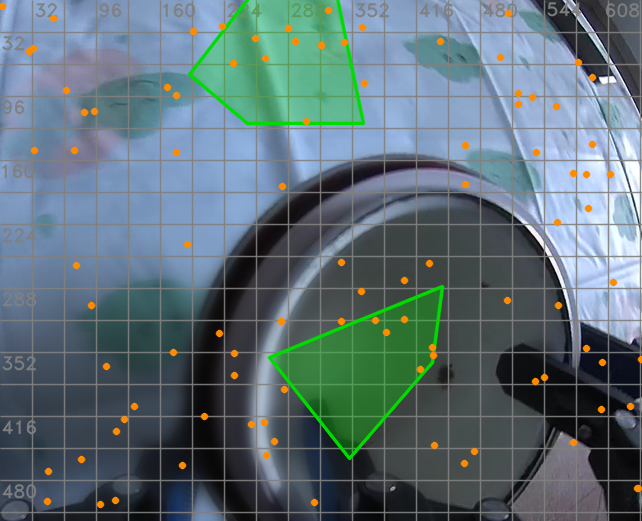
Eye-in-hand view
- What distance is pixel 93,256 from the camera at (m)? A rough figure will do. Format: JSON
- {"value_m": 0.16}
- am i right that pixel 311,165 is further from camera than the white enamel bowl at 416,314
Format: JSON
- {"value": true}
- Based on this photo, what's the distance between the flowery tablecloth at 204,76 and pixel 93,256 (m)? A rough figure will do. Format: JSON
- {"value_m": 0.12}
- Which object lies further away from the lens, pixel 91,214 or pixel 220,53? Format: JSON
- {"value": "pixel 220,53"}
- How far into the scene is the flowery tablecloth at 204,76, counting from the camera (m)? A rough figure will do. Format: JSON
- {"value_m": 0.19}
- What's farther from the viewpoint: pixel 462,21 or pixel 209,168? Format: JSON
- {"value": "pixel 462,21"}
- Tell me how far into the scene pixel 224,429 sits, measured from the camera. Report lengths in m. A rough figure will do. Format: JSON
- {"value_m": 0.08}
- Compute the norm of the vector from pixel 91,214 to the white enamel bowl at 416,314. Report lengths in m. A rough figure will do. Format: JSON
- {"value_m": 0.16}
